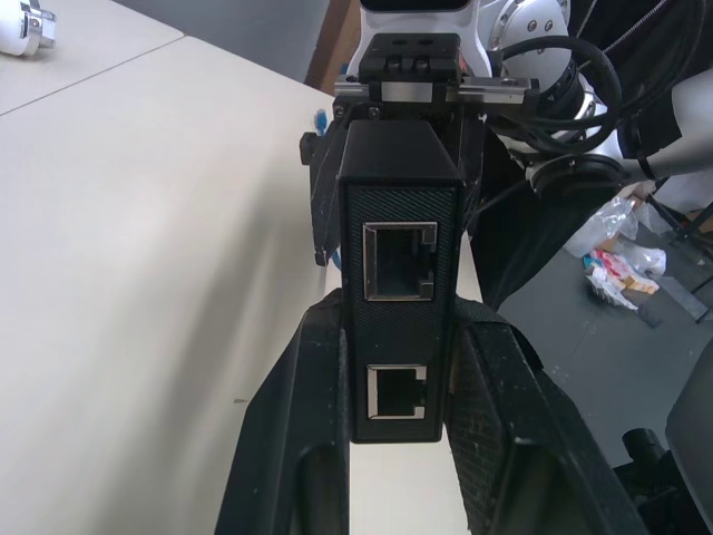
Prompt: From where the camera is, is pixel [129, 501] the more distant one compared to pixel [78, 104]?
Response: No

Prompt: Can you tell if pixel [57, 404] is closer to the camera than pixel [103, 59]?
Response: Yes

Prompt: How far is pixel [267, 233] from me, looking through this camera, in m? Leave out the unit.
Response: 0.326

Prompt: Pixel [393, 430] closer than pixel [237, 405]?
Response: Yes

